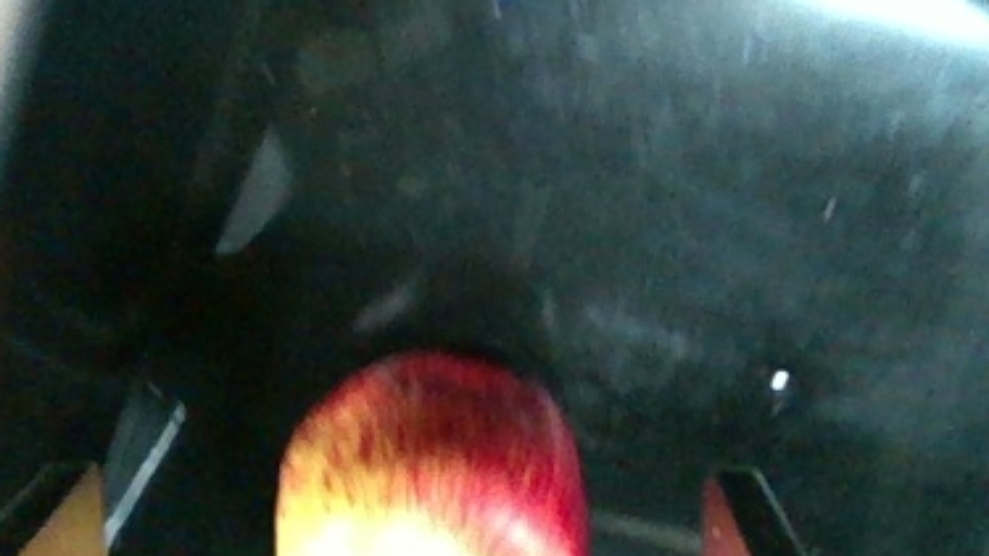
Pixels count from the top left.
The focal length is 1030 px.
<question>How far ahead of your fingertips is the apple near 433,507, counting only the way the gripper faces?</question>
<answer>19 mm.</answer>
<question>How far apart sideways are the gripper tips and the apple near 433,507, and in what direction?</question>
<answer>Right: 4 mm.</answer>
